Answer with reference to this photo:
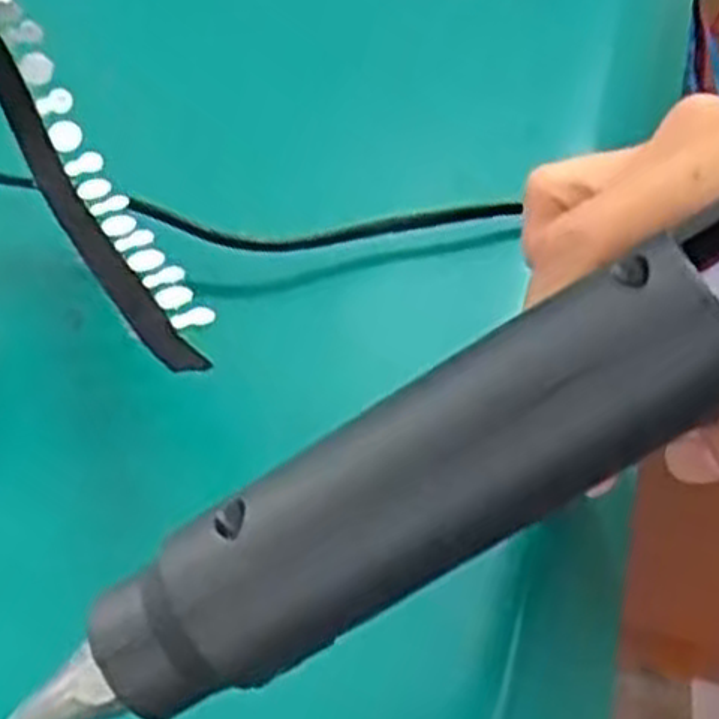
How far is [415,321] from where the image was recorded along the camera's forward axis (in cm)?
34.6

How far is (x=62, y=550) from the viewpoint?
0.325m

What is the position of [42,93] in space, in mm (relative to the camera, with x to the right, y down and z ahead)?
(-97, -82, 348)

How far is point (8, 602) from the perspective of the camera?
0.322 meters

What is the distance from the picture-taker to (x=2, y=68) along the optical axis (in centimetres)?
33.8

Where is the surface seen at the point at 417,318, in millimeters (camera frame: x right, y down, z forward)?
(18, -13, 347)

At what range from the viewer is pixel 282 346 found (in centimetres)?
34.3

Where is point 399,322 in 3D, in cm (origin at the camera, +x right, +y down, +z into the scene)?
(1.2, -1.1, 34.6)

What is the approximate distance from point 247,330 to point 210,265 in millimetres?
23

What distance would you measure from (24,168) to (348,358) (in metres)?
0.115

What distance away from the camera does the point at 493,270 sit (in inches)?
13.63

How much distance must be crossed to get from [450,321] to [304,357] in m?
0.046

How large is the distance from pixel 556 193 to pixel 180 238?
0.125 metres

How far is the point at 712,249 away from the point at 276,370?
16.8cm

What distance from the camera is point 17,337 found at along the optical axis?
35.2cm

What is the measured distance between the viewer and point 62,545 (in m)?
0.325

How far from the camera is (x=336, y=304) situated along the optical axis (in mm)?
348
